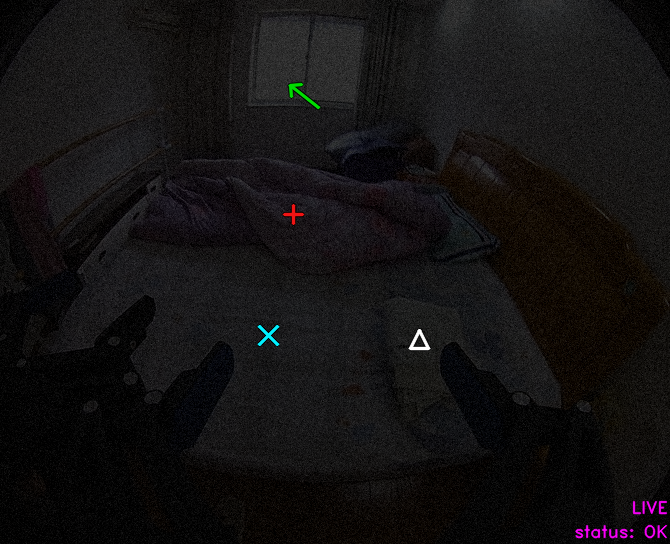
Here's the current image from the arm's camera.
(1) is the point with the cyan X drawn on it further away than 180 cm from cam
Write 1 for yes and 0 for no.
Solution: 0
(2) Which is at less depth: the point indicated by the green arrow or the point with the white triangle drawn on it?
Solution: The point with the white triangle drawn on it.
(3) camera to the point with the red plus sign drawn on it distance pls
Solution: Approximately 116.6 cm.
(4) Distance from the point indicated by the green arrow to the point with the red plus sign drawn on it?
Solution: Approximately 275.6 cm.
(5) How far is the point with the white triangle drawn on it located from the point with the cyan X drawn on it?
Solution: Approximately 48.6 cm.
